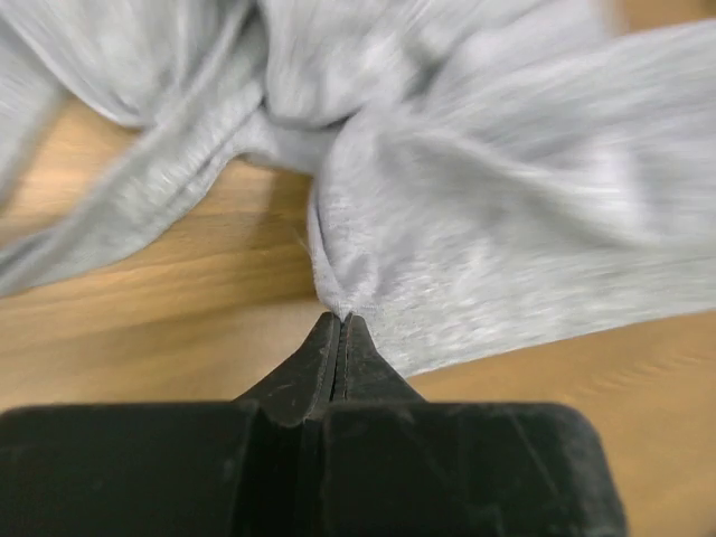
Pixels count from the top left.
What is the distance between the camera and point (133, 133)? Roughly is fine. Approximately 18 centimetres
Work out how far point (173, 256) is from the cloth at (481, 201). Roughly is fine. Approximately 14 centimetres
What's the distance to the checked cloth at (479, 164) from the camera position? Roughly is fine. Not in the image
